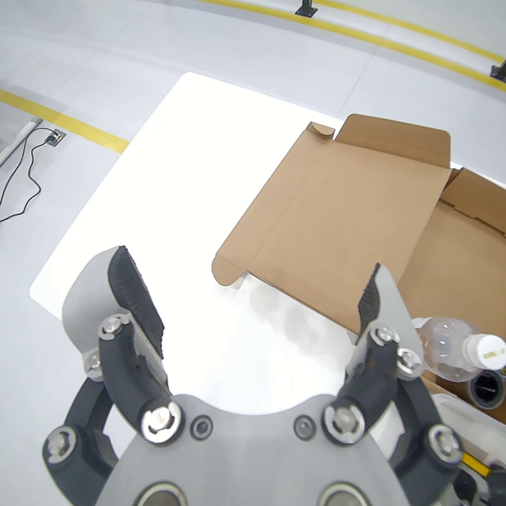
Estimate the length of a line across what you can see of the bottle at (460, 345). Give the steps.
True size ~ 6.2 cm
Endpoints: (460, 320), (460, 382)
Apparent size = 382 - 320 = 62 px
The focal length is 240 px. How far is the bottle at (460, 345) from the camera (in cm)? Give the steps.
Depth = focal length * true size / apparent size = 240 * 6.2 / 62 = 24.0 cm
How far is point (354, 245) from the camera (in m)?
0.372
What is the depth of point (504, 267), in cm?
38.6
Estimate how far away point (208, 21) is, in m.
1.809
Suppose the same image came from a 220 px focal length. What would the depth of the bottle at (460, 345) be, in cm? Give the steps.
Depth = focal length * true size / apparent size = 220 * 6.2 / 62 = 22.0 cm
